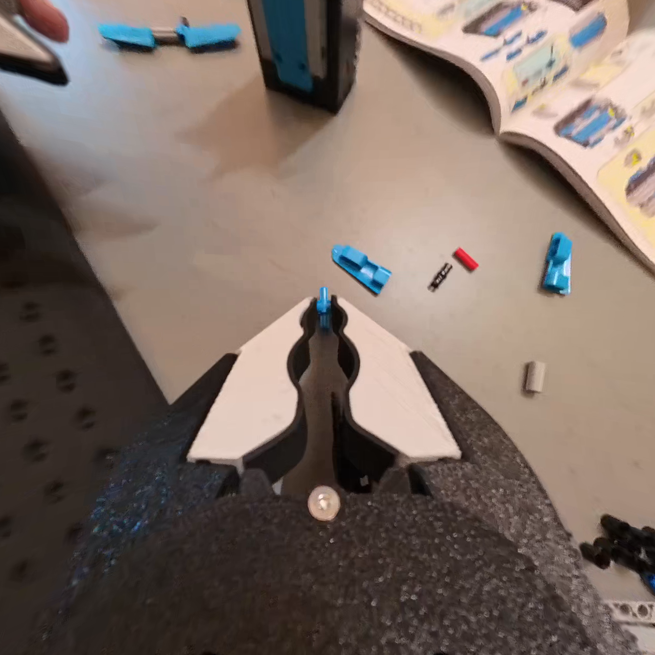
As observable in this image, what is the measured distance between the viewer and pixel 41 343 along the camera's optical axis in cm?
13.6

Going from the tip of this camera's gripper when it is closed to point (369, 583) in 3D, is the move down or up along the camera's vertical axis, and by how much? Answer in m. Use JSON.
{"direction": "down", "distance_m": 0.054}

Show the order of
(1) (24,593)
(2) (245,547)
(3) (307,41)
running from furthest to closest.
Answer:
(3) (307,41) → (1) (24,593) → (2) (245,547)

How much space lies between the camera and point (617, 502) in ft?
0.453

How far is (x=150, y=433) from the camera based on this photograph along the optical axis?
6.8cm

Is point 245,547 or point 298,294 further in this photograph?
point 298,294

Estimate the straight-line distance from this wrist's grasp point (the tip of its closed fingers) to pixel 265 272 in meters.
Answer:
0.042

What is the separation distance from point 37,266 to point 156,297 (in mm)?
57

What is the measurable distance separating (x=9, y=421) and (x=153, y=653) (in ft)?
0.509

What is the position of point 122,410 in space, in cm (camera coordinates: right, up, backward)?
(-9.9, -4.0, -13.3)

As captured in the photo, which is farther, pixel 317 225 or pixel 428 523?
pixel 317 225

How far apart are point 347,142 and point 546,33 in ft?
0.459

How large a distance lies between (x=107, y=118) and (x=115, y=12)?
9.6 cm

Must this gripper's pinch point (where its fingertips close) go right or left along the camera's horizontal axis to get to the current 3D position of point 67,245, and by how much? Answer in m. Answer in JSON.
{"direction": "left", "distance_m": 0.149}

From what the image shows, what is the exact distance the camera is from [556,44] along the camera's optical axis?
0.175 m

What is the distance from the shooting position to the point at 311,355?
0.507 ft

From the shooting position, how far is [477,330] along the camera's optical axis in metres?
0.157

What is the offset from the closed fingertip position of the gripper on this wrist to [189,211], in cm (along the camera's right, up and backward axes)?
(-8.6, 5.8, -2.1)

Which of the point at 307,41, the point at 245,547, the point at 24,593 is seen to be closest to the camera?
the point at 245,547

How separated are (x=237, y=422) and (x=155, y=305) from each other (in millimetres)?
124

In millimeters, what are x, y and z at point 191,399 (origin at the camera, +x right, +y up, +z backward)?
(-38, -20, -78)

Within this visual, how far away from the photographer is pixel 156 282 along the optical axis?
16.3 cm

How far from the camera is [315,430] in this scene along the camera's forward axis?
14.6 centimetres

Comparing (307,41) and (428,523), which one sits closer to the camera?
(428,523)

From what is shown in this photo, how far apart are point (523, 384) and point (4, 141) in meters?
0.341

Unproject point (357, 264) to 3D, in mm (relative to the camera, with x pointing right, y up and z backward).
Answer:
(17, 36, -159)

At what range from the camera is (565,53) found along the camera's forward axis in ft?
0.583
